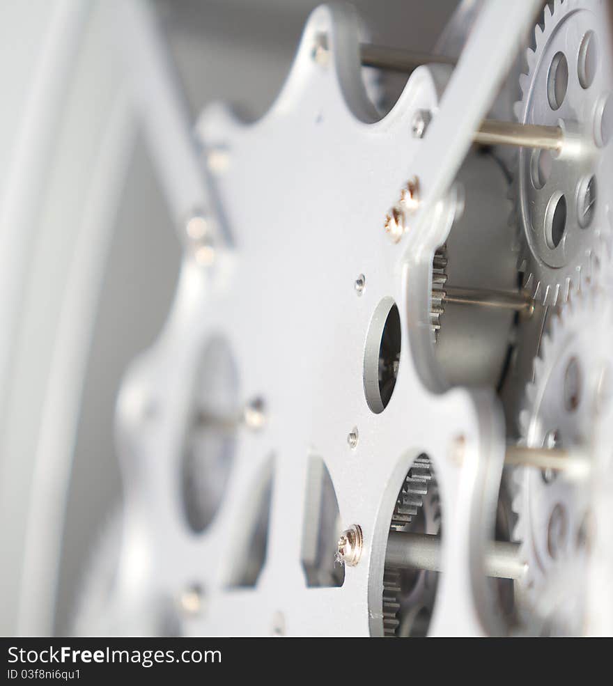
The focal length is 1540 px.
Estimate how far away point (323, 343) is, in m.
0.32
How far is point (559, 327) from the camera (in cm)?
28.3
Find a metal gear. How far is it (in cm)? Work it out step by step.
Pixel: (560, 427)
Edges: (540, 627), (582, 293)
Size in pixels = √((582 - 540)² + (627 - 293)²) = 337 px
Actual size ≈ 6.0 cm
Distance from the camera = focal length · actual size / size in pixels = 1540 · 6.0 / 337 = 27.4 cm
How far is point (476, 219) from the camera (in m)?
0.30
